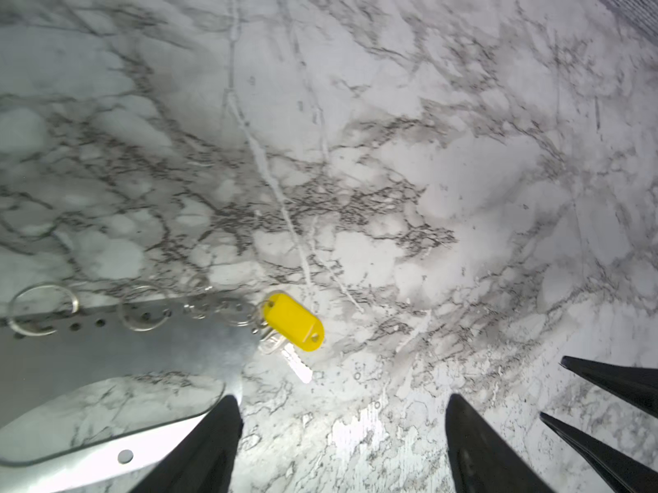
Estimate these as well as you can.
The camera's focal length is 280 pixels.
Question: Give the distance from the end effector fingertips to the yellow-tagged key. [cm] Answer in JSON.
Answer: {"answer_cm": 10.0}

